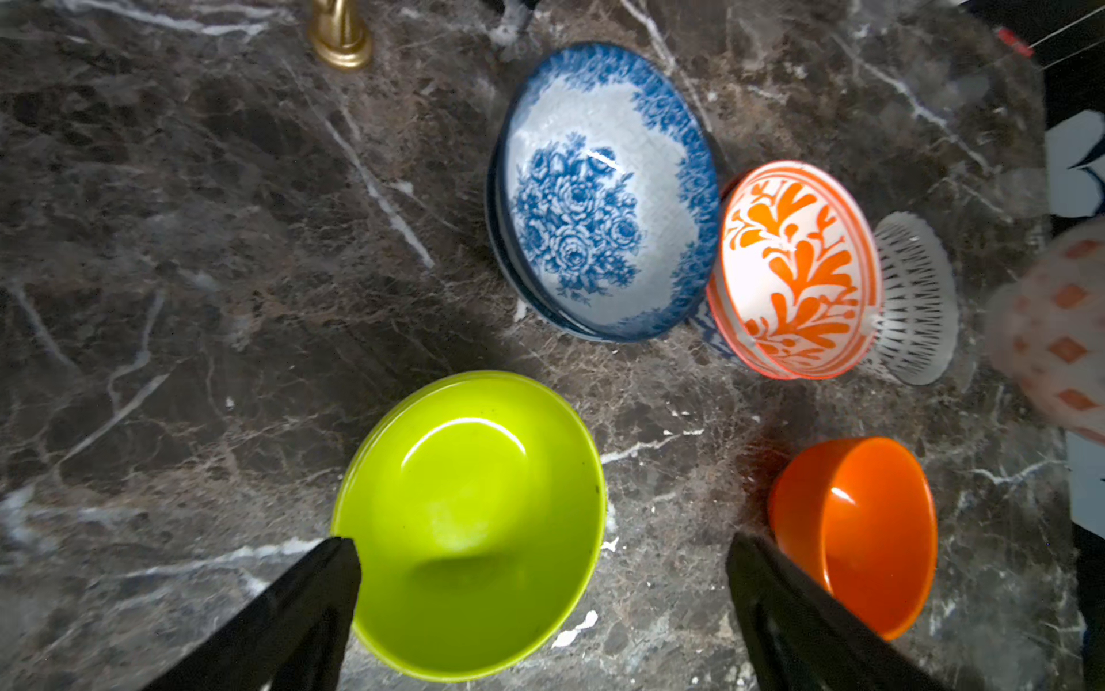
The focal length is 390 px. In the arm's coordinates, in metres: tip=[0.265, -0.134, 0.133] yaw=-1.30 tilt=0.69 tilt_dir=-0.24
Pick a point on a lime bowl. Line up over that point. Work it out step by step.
Lime bowl: at (472, 509)
Spot straight below the gripper: (461, 467)
Error right in the picture ~ 0.006 m
Error up in the picture ~ -0.020 m
Picture right, in the arm's axes = (cos(yaw), sin(yaw)) = (cos(-1.30), sin(-1.30)) = (0.267, -0.964)
Picture up, in the arm's axes = (-sin(yaw), cos(yaw)) = (0.964, 0.267)
Move = error right * picture right + error up * picture up = 0.006 * (0.267, -0.964) + (-0.020) * (0.964, 0.267) = (-0.018, -0.011) m
New position = tip + move = (0.265, -0.134) + (-0.018, -0.011) = (0.247, -0.145) m
Distance to move = sqrt((-0.018)**2 + (-0.011)**2) = 0.021 m
Lined up before moving (within 0.02 m)? 0.021 >= 0.02, so no
